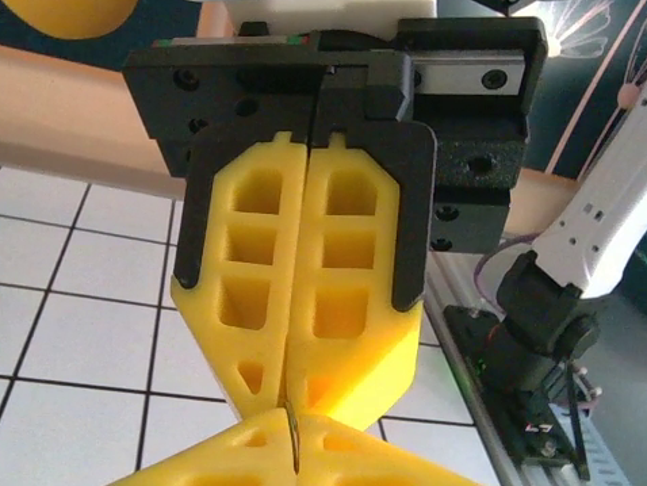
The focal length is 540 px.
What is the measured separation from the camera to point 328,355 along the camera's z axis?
0.10m

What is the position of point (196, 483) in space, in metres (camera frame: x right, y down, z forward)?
(-0.017, 0.032, 0.070)

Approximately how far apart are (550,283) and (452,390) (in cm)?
14.0

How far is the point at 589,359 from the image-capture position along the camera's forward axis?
2.152 feet

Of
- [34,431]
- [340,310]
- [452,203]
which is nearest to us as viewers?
[340,310]

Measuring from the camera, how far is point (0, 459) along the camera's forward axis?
0.34m

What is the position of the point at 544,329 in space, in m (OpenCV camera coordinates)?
(0.194, 0.076, 0.483)

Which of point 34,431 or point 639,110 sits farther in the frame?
point 639,110

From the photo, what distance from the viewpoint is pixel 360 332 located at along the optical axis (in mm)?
107

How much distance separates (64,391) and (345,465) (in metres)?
0.38

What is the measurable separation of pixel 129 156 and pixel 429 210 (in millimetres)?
657

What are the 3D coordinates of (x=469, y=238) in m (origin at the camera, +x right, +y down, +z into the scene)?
(0.043, -0.001, 0.163)

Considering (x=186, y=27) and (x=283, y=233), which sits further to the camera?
(x=186, y=27)

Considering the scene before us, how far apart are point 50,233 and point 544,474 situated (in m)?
0.52

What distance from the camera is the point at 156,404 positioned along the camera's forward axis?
0.41 meters

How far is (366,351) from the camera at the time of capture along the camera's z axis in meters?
0.10

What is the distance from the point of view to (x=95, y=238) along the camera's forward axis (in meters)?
0.54

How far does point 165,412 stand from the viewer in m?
0.41

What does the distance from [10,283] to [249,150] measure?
435 millimetres

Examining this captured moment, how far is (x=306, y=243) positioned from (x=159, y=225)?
52.2 centimetres

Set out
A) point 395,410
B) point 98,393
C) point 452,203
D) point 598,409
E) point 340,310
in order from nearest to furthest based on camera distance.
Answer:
point 340,310, point 452,203, point 98,393, point 395,410, point 598,409

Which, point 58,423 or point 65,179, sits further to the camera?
point 65,179

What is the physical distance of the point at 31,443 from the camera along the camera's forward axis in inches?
13.83
